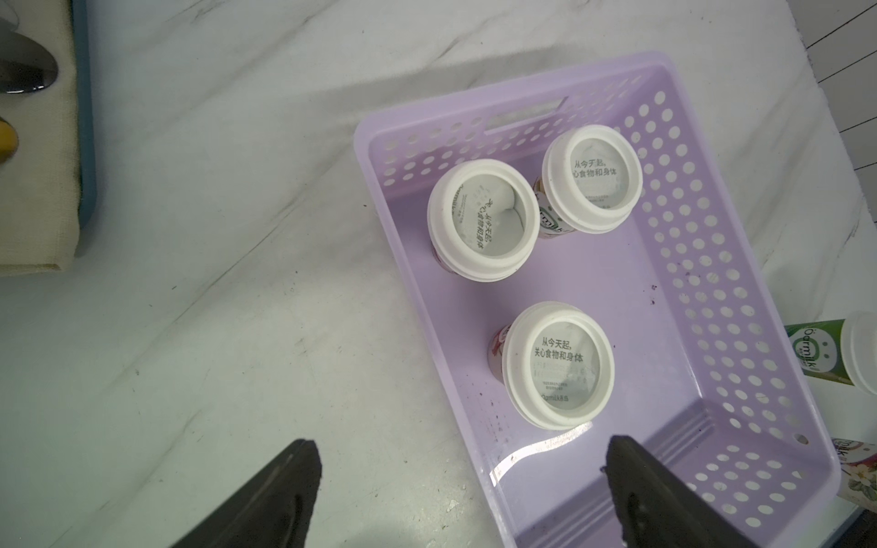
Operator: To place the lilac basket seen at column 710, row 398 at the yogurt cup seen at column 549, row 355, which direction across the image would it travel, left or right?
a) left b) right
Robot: a)
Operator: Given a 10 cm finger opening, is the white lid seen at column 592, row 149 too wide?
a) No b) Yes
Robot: a)
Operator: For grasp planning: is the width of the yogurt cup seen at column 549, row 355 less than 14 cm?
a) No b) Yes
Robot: b)
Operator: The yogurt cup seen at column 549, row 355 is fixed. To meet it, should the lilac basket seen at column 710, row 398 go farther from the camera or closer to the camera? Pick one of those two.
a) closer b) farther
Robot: a)
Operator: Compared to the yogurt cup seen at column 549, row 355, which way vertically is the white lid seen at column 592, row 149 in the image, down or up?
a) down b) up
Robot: b)
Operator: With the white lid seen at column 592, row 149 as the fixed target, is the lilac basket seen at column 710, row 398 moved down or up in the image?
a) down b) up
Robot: b)
